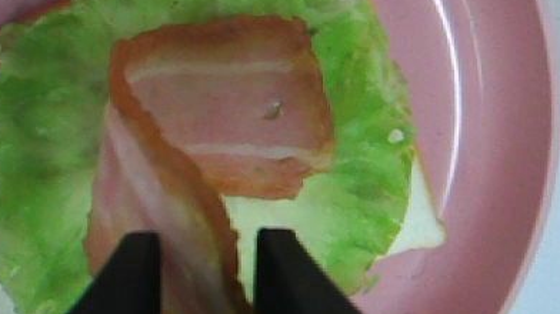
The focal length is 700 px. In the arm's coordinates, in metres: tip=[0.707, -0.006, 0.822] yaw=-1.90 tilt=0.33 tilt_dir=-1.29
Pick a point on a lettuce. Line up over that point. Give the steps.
Lettuce: pixel (37, 119)
Spot straight below the gripper: (204, 280)
Error right in the picture: about -0.024 m
Error up in the picture: about 0.016 m
Picture right, in the arm's axes = (cos(yaw), sin(yaw)) = (cos(-1.90), sin(-1.90)) = (-0.323, -0.946)
Picture up, in the arm's axes = (-sin(yaw), cos(yaw)) = (0.946, -0.323)
Move = error right * picture right + error up * picture up = -0.024 * (-0.323, -0.946) + 0.016 * (0.946, -0.323) = (0.023, 0.018) m
Goal = tip + move = (0.707, -0.006) + (0.023, 0.018) = (0.730, 0.012) m
Distance to move = sqrt(0.023^2 + 0.018^2) = 0.029 m
Lined up already (within 0.02 m)? 0.029 >= 0.02, so no
